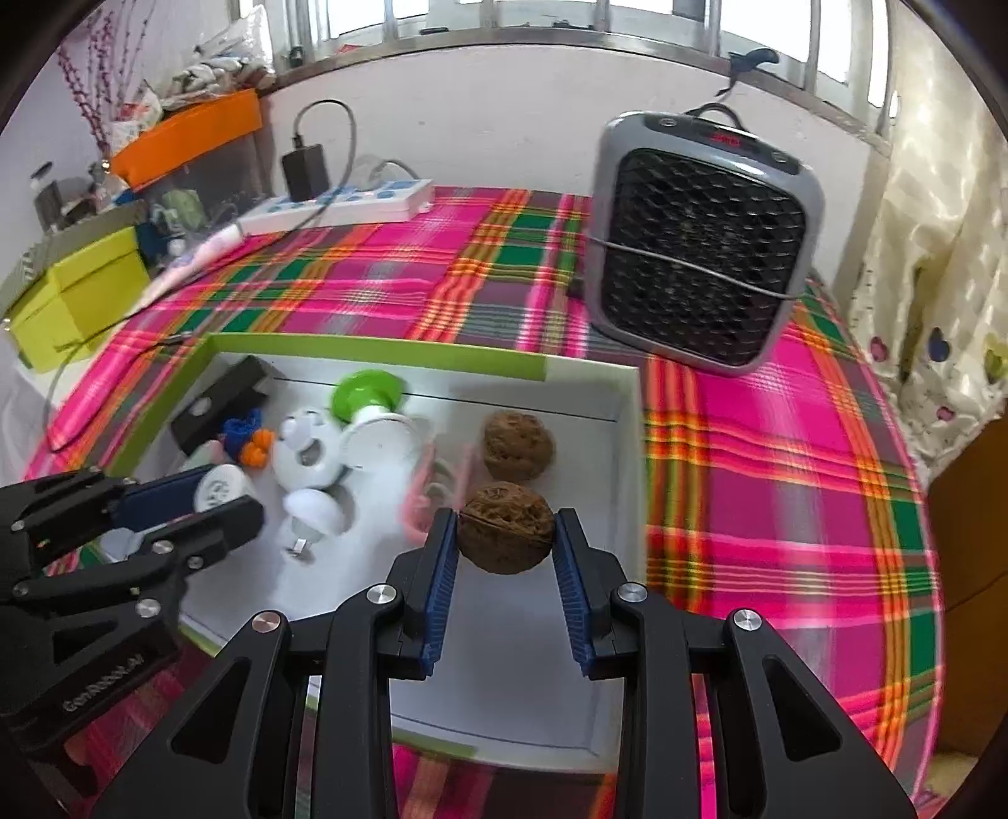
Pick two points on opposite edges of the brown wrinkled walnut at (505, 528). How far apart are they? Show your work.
Real size: about 2.8 cm
Endpoints: (500, 573), (511, 483)
Size in the image = sqrt((511 - 500)^2 + (573 - 483)^2) = 91 px
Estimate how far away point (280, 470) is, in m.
0.148
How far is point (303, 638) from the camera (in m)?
0.066
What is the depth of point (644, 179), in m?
0.138
